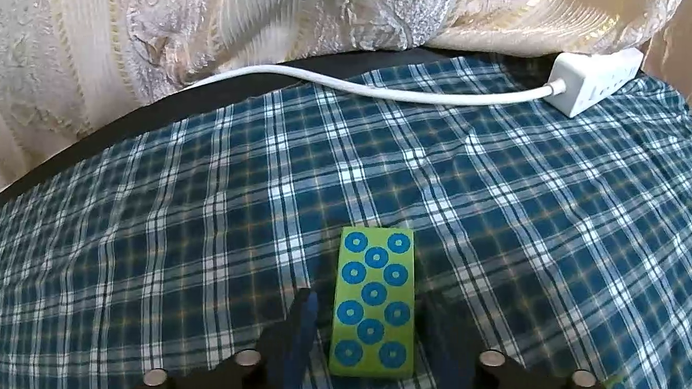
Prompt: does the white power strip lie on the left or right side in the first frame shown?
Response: Right.

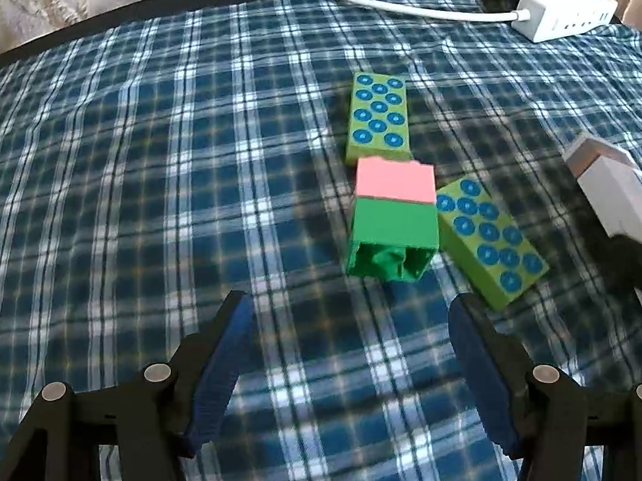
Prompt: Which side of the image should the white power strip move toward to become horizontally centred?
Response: Left.

